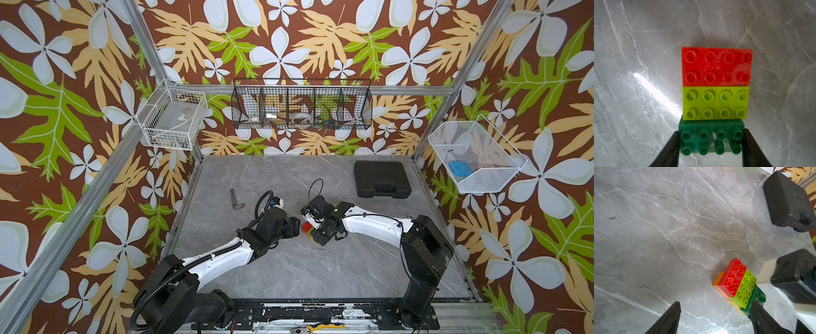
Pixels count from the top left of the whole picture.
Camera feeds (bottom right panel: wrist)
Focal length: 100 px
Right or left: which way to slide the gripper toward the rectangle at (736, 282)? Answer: Right
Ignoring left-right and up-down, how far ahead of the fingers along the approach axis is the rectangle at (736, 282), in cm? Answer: About 7.4 cm
